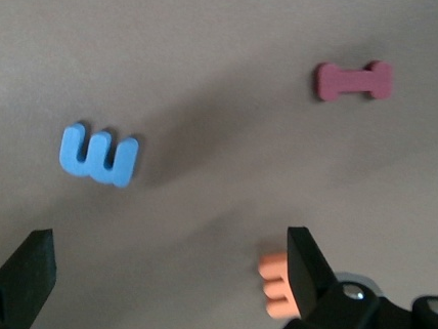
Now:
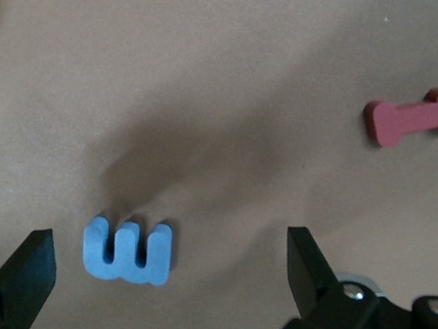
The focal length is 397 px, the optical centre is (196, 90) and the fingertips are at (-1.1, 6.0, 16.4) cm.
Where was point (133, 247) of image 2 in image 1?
[104, 152]
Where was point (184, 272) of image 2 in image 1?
[144, 178]
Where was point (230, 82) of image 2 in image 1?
[210, 27]
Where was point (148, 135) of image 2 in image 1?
[134, 61]
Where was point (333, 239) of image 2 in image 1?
[270, 171]
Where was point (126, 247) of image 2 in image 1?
[98, 151]
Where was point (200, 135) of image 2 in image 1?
[177, 67]
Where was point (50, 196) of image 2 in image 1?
[38, 99]
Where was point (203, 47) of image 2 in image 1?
out of view
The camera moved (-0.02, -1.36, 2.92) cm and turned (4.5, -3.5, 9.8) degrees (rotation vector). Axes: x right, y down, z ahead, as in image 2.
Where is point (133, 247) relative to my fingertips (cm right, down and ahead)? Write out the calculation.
Match in image 1: (104, 152)
Lens distortion: small
With the camera's turn undone = (104, 152) rotated by (-4.5, 3.5, -9.8) degrees = (142, 196)
Disparity in y = 196 - 247 = -51 px
Pixels from centre = 196 - 90 = 106 px
Depth = (focal length * move down - pixels from centre * move ahead) / disparity = (397 * (-1.36) - 106 * 2.92) / (-51) = (-539.92 - 309.52) / (-51) = -849.44 / (-51) = 16.7 cm
Right of the camera = (x - centre x) * depth / focal length = (133 - 196) * 16.7 / 397 = -2.7 cm
Down from the camera = (y - centre y) * depth / focal length = (247 - 90) * 16.7 / 397 = 6.6 cm
Offset = (right, down, depth) - fingertips = (-2.7, 6.6, 16.7) - (-1.1, 6.0, 16.4) = (-1.6, 0.6, 0.3) cm
If I closed now, would that point be between the fingertips? yes
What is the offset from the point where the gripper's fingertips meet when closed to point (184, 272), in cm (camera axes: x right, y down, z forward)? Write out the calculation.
Match in image 1: (144, 178)
Lens distortion: small
With the camera's turn undone = (144, 178) rotated by (-4.5, 3.5, -9.8) degrees = (186, 216)
Disparity in y = 216 - 272 = -56 px
Pixels from centre = 216 - 90 = 126 px
Depth = (focal length * move down - pixels from centre * move ahead) / disparity = (397 * (-1.36) - 126 * 2.92) / (-56) = (-539.92 - 367.92) / (-56) = -907.84 / (-56) = 16.2 cm
Right of the camera = (x - centre x) * depth / focal length = (184 - 196) * 16.2 / 397 = -0.5 cm
Down from the camera = (y - centre y) * depth / focal length = (272 - 90) * 16.2 / 397 = 7.4 cm
Offset = (right, down, depth) - fingertips = (-0.5, 7.4, 16.2) - (-1.1, 6.0, 16.4) = (0.6, 1.4, -0.2) cm
If I closed now, would that point be between the fingertips? maybe
